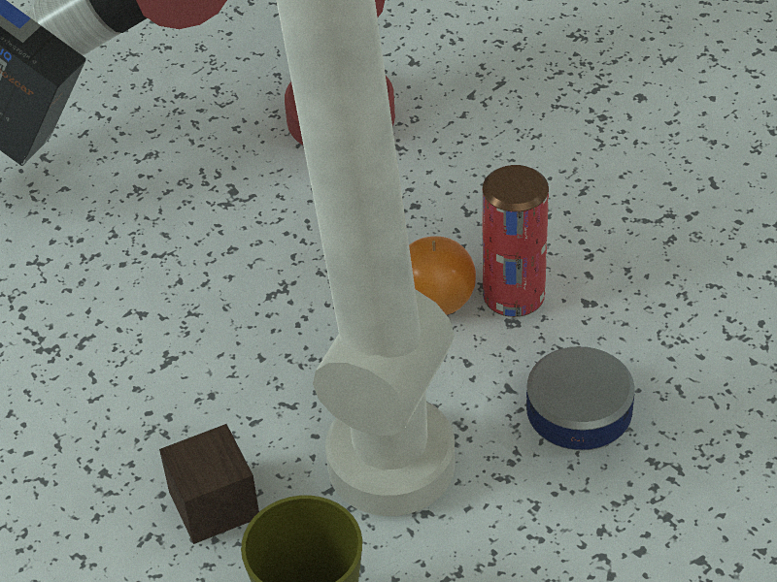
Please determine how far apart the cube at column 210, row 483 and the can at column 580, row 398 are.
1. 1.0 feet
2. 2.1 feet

1

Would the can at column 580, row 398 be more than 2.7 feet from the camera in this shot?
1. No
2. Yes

2

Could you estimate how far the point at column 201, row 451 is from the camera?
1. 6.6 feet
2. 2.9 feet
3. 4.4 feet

3

